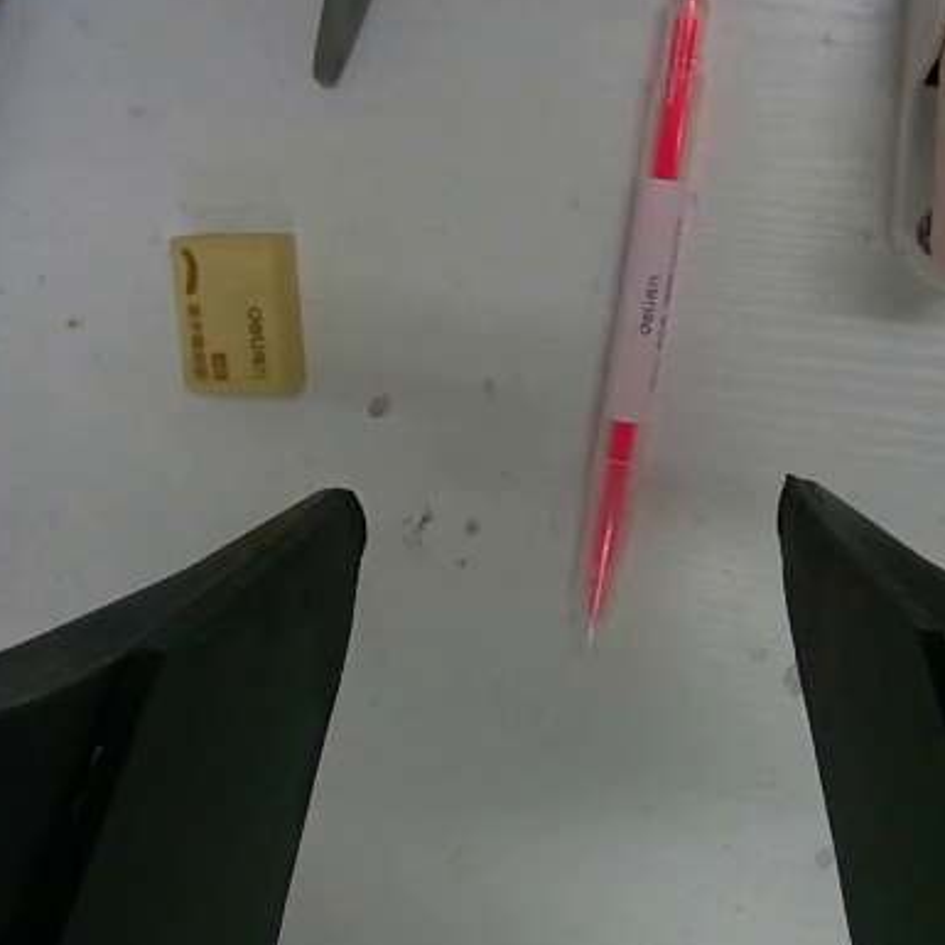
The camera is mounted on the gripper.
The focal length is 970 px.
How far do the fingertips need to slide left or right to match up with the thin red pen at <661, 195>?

1.7 centimeters to the right

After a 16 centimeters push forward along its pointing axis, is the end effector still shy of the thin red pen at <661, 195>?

No

